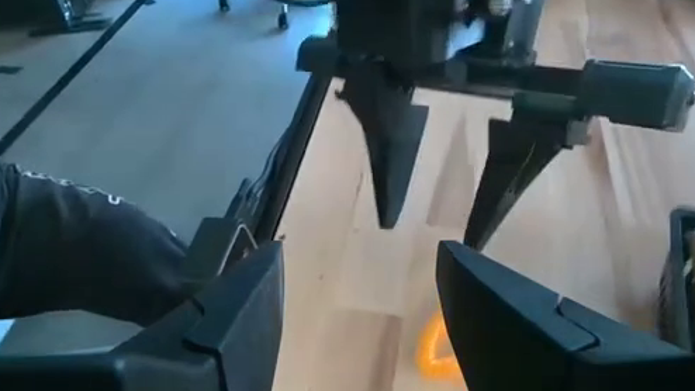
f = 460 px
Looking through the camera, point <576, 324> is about 6.8 centimetres away.
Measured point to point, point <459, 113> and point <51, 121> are 184.3 centimetres apart.
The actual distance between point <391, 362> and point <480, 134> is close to 19.9 centimetres.
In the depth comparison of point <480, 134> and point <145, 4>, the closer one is point <480, 134>.
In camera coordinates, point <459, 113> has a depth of 38.9 centimetres.
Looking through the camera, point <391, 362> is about 26.1 centimetres away.
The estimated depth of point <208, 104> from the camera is 169.9 centimetres.
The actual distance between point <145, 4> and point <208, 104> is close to 102.1 centimetres.
